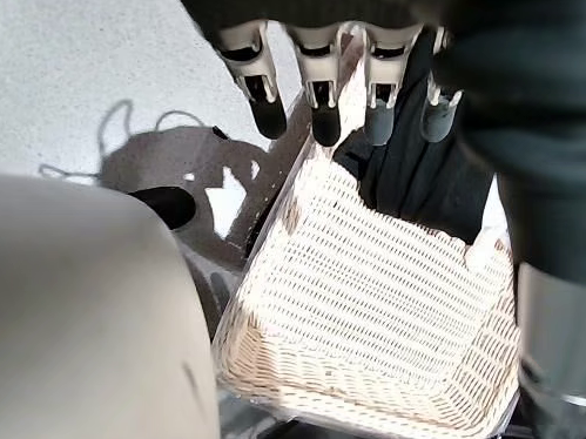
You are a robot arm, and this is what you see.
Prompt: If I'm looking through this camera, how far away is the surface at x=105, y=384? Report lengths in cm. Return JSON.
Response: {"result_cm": 15.3}

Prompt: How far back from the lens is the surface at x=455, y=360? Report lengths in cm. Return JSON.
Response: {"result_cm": 43.0}

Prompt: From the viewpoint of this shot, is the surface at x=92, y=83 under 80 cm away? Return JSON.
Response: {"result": true}

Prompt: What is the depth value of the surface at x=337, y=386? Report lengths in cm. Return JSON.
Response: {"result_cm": 36.6}

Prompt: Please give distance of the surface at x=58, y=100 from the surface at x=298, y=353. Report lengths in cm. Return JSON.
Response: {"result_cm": 51.1}

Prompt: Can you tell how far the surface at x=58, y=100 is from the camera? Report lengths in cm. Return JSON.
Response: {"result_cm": 59.0}

